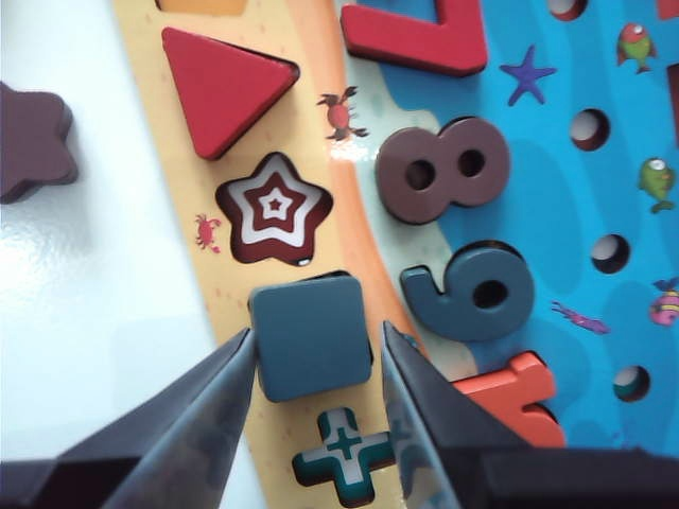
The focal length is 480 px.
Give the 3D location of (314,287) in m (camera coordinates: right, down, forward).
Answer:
(-0.008, 0.009, 0.126)

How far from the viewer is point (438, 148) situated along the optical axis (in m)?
0.14

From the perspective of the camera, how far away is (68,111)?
138 millimetres

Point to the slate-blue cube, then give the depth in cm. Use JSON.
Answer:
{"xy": [311, 335], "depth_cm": 12.7}

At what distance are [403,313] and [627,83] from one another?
0.324ft

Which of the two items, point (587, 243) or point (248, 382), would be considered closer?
point (248, 382)

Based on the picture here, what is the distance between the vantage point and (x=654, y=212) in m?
0.15

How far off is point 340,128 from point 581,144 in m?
0.08

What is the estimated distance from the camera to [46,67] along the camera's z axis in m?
0.14

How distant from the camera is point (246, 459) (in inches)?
6.35

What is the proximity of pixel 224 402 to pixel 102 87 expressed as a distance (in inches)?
4.19

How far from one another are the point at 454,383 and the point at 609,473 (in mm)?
119

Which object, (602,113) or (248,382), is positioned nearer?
(248,382)

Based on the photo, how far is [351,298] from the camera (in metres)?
0.13

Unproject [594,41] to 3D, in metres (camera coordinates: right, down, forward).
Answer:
(0.075, -0.064, 0.146)

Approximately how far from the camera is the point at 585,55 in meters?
0.15

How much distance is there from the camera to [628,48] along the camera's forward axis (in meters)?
0.15

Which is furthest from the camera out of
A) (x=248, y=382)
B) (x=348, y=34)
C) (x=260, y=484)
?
(x=260, y=484)
